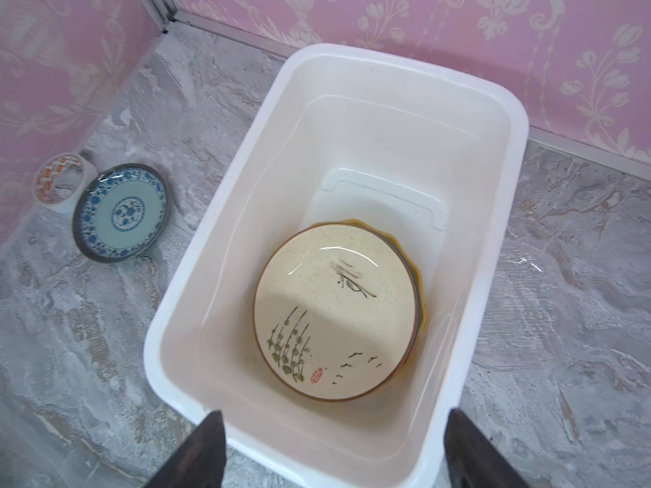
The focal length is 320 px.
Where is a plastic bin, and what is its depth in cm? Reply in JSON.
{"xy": [238, 223], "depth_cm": 30.8}
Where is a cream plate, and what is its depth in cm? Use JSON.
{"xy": [333, 307], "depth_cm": 37.0}
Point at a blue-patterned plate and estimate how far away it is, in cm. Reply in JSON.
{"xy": [122, 211], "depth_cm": 49.9}
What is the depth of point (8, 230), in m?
0.564
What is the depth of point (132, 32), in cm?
62.3
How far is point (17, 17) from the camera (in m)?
0.471
